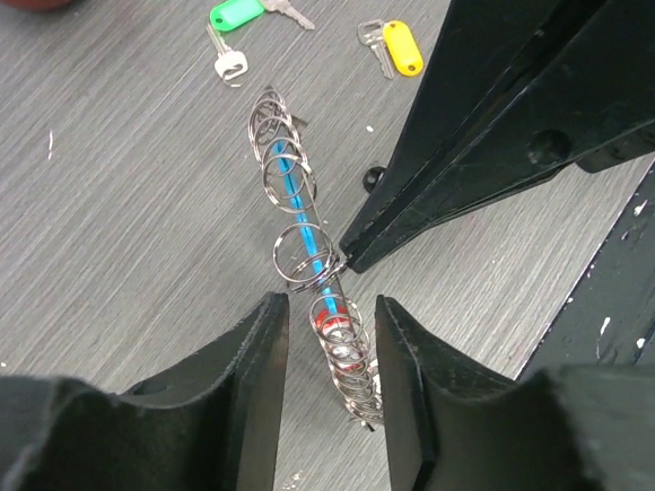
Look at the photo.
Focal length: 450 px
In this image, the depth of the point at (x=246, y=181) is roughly thirteen inches.
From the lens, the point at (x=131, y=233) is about thirteen inches away.
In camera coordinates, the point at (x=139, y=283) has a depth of twelve inches.
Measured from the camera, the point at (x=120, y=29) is fourteen inches away.
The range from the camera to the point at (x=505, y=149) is four inches.
